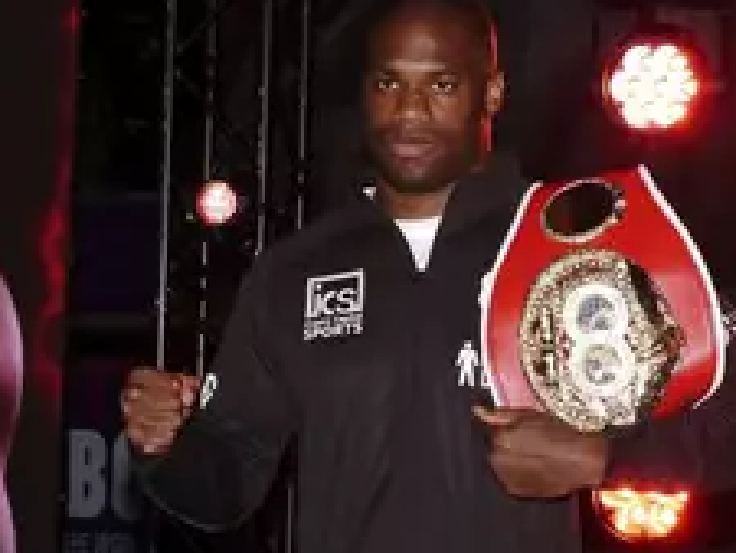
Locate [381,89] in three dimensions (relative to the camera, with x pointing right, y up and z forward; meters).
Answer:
(0.02, 0.30, 3.22)

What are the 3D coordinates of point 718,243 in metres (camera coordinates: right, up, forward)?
(0.90, 0.08, 5.30)

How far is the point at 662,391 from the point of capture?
9.58 feet

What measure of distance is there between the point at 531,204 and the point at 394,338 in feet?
1.01

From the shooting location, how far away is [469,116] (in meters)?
3.23

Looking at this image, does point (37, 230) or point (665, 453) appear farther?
point (37, 230)

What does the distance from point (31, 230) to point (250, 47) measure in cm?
80

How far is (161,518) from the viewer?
17.4 ft

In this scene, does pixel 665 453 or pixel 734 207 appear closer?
pixel 665 453

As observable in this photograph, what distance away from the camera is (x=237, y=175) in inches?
219

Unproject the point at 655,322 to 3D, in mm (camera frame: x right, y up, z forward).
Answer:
(404, -65, 2888)

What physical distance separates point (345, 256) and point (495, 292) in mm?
354

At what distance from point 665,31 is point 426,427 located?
2310 millimetres

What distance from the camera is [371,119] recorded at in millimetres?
3241

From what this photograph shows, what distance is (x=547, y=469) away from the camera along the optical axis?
9.46 ft

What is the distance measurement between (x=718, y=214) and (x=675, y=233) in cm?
238

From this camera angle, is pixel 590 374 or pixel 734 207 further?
pixel 734 207

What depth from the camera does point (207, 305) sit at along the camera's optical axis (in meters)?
5.29

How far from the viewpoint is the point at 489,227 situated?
128 inches

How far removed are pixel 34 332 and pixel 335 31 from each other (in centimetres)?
118

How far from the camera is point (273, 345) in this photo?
334cm
